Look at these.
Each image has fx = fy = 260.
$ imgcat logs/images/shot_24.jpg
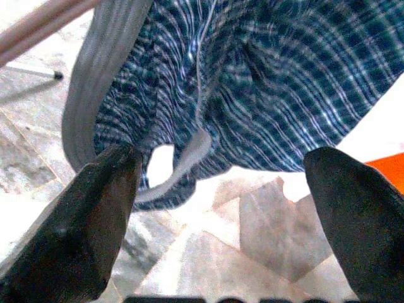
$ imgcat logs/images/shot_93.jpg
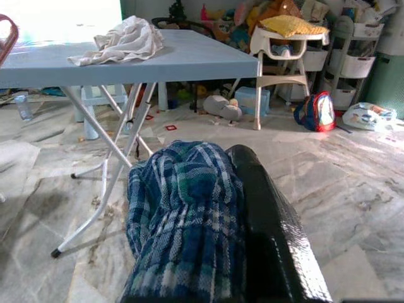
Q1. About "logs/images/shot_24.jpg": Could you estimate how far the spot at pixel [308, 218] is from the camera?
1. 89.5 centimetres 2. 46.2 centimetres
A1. 1. 89.5 centimetres

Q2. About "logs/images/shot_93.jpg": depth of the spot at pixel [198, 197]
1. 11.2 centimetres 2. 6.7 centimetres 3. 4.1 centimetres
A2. 2. 6.7 centimetres

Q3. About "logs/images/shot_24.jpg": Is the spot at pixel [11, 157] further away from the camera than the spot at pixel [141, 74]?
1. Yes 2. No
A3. 1. Yes

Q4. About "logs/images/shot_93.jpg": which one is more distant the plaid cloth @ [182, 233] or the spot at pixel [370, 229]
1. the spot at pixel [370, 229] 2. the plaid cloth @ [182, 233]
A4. 1. the spot at pixel [370, 229]

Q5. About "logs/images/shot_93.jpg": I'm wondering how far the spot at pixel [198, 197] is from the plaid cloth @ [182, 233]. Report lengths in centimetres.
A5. 1.1 centimetres

